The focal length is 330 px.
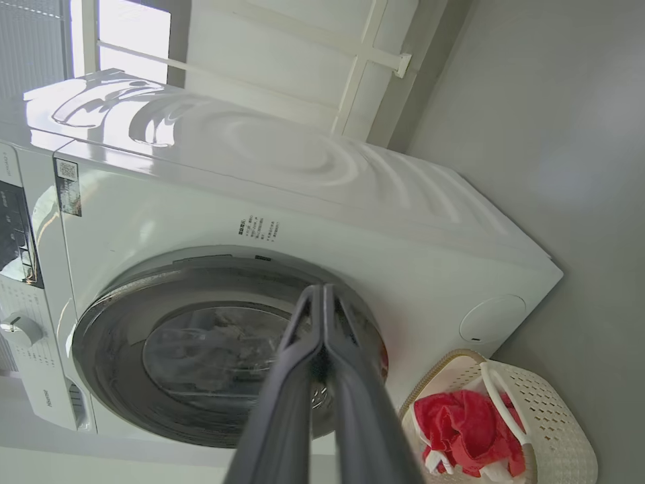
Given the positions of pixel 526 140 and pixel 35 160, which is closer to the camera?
pixel 35 160

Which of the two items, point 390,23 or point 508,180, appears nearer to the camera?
point 508,180

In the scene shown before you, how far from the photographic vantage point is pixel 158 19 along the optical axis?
94.4cm

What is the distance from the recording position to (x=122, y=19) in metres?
0.932

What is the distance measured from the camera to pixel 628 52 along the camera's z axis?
453 millimetres

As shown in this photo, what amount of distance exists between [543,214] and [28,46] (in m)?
1.569

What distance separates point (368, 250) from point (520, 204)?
359mm

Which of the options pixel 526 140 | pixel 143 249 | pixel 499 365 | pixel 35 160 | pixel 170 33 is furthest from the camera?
pixel 170 33

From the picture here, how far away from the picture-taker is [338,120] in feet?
3.580

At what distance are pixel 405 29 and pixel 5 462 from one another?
255.0cm

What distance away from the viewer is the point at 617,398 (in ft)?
1.292

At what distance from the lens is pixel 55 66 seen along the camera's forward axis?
1.079m

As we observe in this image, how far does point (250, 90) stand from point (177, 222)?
33.76 inches

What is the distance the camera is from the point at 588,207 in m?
0.477

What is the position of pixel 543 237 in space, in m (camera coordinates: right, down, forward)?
(0.354, -0.007, 0.540)

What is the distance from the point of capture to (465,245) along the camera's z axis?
0.441 m

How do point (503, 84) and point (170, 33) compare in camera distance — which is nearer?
point (503, 84)

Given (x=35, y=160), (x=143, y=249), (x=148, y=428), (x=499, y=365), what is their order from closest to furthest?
1. (x=35, y=160)
2. (x=143, y=249)
3. (x=499, y=365)
4. (x=148, y=428)

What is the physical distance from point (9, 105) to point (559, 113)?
0.788 meters

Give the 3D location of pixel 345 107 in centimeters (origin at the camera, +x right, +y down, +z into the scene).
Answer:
(7.1, -43.2, 107.0)

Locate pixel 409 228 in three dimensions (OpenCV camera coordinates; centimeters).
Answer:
(11.0, -1.7, 42.9)

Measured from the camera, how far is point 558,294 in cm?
49.7

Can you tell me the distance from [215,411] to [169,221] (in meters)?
0.403
